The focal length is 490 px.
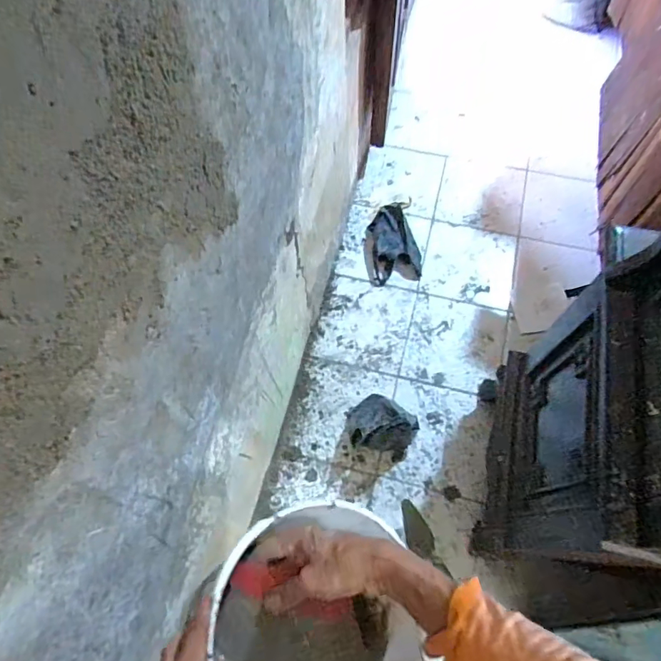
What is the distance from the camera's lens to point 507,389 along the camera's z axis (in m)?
1.206

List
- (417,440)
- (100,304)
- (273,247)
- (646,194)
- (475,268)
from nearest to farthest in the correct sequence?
(100,304)
(273,247)
(646,194)
(417,440)
(475,268)

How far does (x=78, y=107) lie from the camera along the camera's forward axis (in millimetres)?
388

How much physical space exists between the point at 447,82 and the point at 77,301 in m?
1.932

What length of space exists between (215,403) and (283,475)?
619 mm

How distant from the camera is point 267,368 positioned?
114.4 cm

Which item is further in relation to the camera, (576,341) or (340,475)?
(340,475)

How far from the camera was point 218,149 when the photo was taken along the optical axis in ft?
2.123

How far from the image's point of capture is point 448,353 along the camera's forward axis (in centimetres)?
151.8

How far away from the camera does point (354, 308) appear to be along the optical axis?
1596mm

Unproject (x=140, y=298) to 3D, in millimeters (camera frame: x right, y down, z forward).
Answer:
(-213, -36, 544)

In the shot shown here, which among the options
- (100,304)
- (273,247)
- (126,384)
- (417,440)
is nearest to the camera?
(100,304)

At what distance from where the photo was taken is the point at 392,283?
1614 mm

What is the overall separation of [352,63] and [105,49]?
1.049m

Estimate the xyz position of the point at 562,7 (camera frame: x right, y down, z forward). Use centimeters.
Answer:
(100.3, -139.4, 209.4)

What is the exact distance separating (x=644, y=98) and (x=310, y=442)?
1.310 metres

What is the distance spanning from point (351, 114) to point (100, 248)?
3.804ft

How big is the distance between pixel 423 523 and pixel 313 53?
1.162m

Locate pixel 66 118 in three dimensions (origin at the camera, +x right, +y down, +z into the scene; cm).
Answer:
(-20.6, -16.6, 37.9)

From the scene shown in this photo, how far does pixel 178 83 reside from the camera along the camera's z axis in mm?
524

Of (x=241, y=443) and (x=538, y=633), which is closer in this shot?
(x=538, y=633)

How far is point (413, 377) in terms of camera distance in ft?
4.916

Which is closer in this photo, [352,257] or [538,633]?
[538,633]
